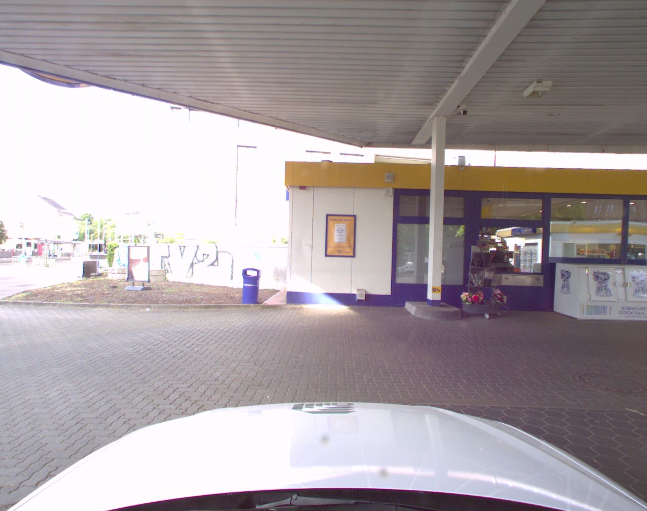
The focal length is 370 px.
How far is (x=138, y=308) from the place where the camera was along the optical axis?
9.57m

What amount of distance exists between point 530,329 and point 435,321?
5.70 ft

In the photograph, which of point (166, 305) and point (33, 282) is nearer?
point (166, 305)

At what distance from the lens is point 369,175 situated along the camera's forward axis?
928 centimetres

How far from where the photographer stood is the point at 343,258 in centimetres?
936

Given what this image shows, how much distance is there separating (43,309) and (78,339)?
15.1 ft

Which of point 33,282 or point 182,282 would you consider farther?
point 33,282

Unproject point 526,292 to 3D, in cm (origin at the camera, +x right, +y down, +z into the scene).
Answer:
(501, 90, 931)

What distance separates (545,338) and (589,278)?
9.50ft

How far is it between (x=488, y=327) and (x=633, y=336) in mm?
2500

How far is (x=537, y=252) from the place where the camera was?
9.51 meters

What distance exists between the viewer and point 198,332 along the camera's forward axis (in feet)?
22.7

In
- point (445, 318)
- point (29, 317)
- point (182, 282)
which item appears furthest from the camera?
point (182, 282)

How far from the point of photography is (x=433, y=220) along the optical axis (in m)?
8.40

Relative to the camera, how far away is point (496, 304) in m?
9.26

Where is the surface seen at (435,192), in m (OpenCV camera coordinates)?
(2.50, -1.40, 8.41)

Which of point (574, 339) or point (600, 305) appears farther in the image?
point (600, 305)

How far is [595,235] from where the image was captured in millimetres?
13910

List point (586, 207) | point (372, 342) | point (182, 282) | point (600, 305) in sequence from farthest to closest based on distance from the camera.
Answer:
point (182, 282), point (586, 207), point (600, 305), point (372, 342)

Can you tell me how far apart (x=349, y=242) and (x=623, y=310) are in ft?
20.4

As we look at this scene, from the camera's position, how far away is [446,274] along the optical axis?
9396mm

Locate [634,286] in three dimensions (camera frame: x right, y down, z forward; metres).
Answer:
(6.80, 0.67, 8.31)

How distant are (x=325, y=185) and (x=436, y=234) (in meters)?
2.87
